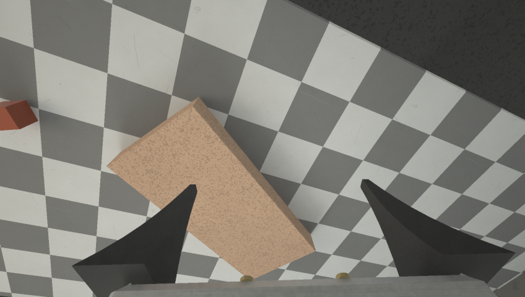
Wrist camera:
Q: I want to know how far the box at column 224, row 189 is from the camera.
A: approximately 245 millimeters
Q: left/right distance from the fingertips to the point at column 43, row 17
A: left 190 millimeters
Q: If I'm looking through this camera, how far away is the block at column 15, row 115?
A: approximately 201 millimeters
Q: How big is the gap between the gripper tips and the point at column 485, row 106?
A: approximately 277 millimeters
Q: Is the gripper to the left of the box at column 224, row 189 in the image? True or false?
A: false
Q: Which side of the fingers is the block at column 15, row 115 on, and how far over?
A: left 236 millimeters
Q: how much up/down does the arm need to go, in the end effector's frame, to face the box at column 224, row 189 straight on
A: down 69 millimeters
